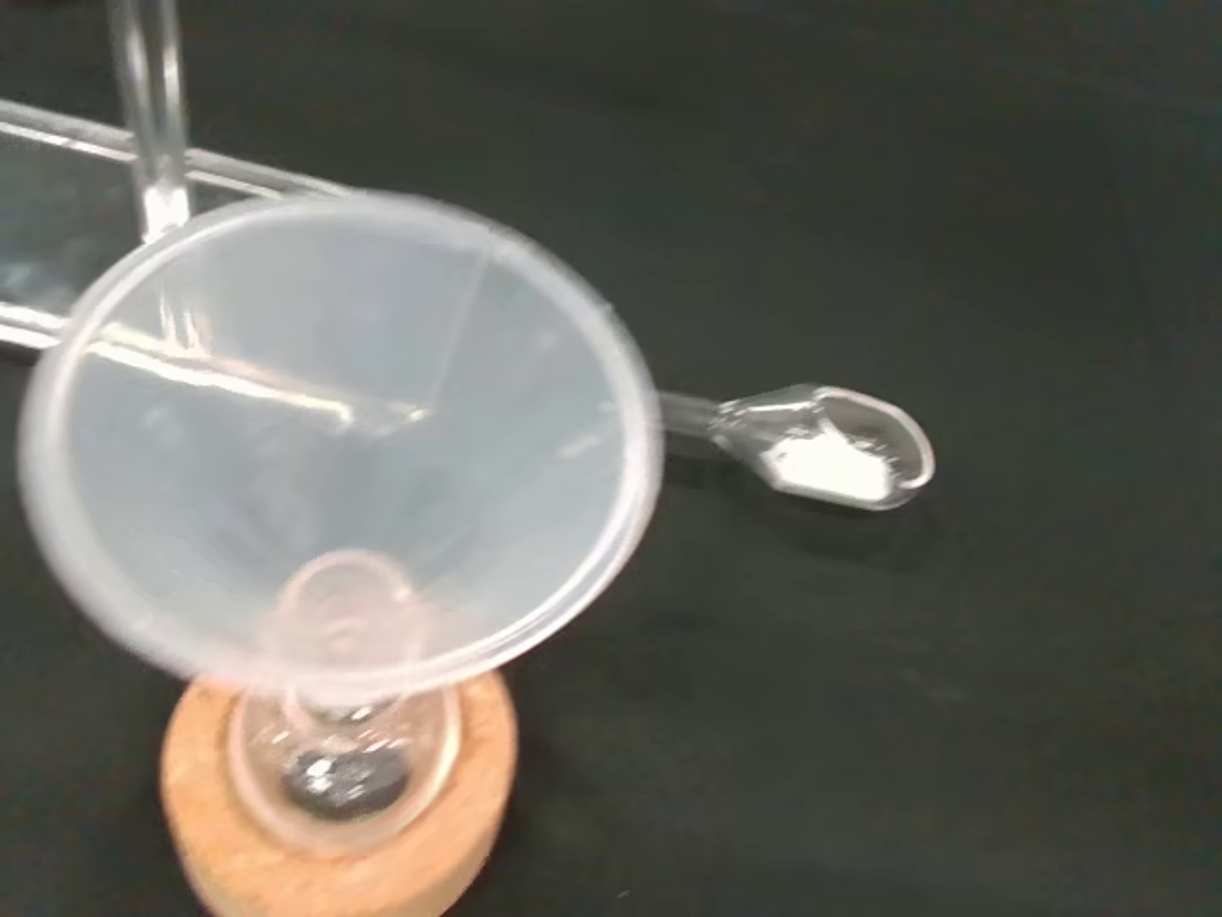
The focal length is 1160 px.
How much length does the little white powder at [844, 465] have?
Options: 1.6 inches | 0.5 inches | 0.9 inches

1.6 inches

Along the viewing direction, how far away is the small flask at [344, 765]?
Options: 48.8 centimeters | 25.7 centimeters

25.7 centimeters

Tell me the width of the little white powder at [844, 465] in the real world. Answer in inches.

0.7 inches

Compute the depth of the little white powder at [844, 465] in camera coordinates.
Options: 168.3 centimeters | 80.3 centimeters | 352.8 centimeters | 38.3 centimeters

38.3 centimeters

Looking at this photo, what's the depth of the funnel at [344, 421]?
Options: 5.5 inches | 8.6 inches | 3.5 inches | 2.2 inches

8.6 inches

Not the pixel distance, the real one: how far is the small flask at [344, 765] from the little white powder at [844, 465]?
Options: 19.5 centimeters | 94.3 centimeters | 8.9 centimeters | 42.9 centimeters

19.5 centimeters

